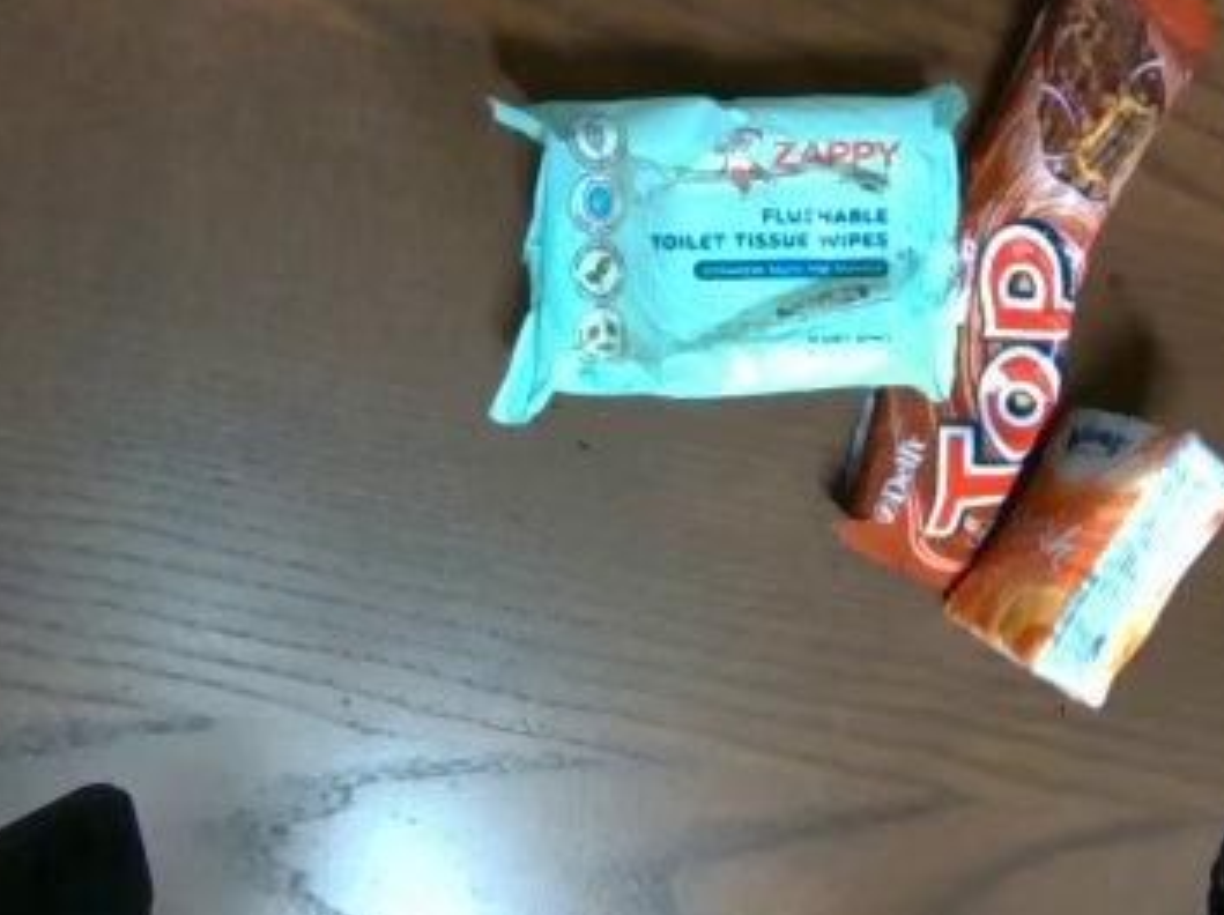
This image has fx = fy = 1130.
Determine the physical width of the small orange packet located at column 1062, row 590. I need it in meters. Approximately 0.045 m
